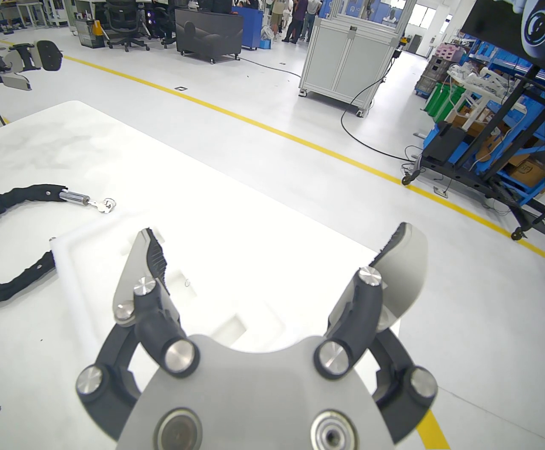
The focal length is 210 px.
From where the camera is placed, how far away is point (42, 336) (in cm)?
23.3

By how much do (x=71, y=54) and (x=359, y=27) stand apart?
3930 millimetres

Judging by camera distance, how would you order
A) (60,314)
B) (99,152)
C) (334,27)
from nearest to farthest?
(60,314) < (99,152) < (334,27)

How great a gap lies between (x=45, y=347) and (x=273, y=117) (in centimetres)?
231.0

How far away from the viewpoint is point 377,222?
1.337 metres

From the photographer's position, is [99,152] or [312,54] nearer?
[99,152]

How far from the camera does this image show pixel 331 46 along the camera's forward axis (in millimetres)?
2217

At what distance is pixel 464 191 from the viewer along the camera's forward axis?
180.5 centimetres

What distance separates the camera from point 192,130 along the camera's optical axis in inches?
68.22

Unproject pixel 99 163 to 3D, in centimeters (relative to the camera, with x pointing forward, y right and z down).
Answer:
(42.7, -35.3, -12.4)

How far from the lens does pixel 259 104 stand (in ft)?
7.550

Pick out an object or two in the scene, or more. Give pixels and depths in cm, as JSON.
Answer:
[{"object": "key", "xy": [105, 206], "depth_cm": 36.2}]

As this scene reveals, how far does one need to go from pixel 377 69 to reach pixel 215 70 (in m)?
2.181

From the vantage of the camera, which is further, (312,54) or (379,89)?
(379,89)

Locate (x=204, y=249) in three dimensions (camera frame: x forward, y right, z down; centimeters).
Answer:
(30.1, -8.8, 4.3)

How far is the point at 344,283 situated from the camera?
33.0 centimetres

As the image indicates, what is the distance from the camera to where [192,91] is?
2.245 meters

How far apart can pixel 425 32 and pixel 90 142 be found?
28.319 ft
